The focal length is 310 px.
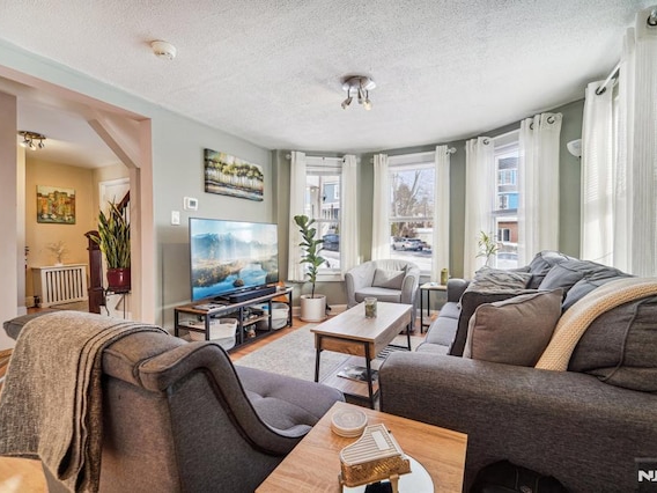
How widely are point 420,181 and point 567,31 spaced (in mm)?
2621

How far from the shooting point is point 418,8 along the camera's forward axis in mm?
1681

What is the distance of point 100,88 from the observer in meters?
2.51

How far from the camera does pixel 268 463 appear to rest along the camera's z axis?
94cm

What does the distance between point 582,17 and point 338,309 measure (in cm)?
389

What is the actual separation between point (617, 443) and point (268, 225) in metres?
3.55

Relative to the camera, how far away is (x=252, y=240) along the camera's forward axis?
3.64 m

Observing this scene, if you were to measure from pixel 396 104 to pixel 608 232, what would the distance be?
204cm

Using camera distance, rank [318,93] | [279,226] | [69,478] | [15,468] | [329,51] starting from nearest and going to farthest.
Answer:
1. [69,478]
2. [15,468]
3. [329,51]
4. [318,93]
5. [279,226]

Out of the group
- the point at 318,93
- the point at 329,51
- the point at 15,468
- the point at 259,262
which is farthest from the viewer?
the point at 259,262

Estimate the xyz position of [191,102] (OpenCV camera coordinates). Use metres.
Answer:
(-1.28, -1.35, 2.92)

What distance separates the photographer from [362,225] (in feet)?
15.6

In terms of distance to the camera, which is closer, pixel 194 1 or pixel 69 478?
pixel 69 478

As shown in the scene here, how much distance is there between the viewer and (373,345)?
6.38ft

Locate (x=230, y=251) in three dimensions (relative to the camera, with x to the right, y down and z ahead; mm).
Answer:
(-1051, 57, 3342)

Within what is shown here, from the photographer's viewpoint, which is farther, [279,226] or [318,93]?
[279,226]

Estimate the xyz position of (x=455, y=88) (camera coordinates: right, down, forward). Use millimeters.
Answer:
(1099, -1364, 2609)

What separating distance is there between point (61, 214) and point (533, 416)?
6702 millimetres

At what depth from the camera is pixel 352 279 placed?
396 cm

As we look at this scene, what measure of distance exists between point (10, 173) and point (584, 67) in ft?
16.4

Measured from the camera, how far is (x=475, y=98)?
2811mm

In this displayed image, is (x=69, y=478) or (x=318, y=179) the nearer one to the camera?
(x=69, y=478)

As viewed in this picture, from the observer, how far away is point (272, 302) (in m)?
3.85
